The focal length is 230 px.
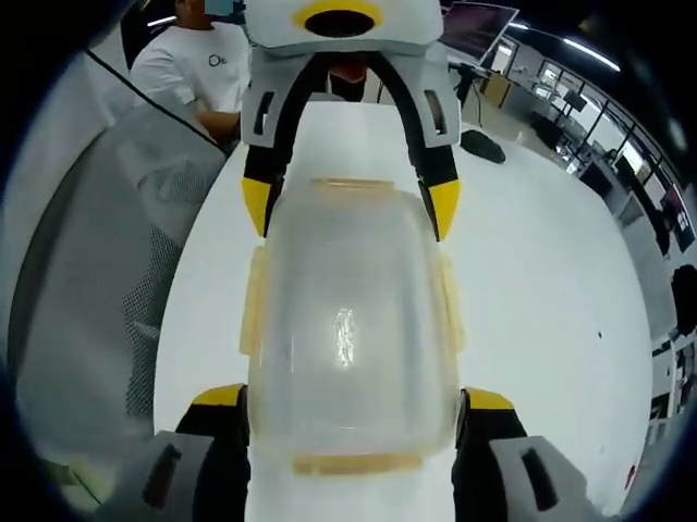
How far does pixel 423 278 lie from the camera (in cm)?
16.0

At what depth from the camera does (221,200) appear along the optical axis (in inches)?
9.51

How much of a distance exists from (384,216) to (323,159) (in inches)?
6.62

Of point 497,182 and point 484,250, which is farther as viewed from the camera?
point 497,182

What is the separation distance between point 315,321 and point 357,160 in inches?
9.16

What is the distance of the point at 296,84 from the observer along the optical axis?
8.9 cm

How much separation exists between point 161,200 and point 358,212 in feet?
0.81

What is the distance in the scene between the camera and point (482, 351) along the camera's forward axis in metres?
0.18

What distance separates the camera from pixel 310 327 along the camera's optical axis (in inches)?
5.91

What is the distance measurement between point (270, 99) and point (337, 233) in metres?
0.11

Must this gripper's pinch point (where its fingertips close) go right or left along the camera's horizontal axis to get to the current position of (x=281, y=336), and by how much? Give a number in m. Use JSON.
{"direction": "left", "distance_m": 0.057}

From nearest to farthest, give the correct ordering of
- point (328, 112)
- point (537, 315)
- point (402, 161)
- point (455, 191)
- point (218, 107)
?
point (455, 191)
point (537, 315)
point (402, 161)
point (328, 112)
point (218, 107)

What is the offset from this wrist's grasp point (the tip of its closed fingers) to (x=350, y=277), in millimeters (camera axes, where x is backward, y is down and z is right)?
(-35, -55, -11)

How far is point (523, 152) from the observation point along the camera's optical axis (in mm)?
383

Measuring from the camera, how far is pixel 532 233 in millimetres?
255

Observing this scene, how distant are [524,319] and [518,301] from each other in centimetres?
2.1

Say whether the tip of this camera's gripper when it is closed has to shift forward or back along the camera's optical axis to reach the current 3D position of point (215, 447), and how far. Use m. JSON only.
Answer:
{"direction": "back", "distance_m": 0.079}

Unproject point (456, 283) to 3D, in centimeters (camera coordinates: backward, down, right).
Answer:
(-21.0, 0.6, 10.6)

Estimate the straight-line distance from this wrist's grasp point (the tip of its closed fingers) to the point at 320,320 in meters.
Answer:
0.05

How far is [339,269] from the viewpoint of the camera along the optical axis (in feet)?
0.54

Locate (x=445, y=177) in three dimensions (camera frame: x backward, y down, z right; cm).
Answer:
(-11.7, -5.9, 5.7)

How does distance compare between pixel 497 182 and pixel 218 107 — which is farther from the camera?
pixel 218 107

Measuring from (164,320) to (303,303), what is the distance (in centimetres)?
15.7

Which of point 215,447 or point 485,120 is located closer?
point 215,447

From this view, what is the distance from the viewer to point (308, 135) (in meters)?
0.31

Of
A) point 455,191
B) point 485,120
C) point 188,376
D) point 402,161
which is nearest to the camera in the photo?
point 455,191

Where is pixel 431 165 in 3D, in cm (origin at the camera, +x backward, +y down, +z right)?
(-11.4, -6.4, 4.7)
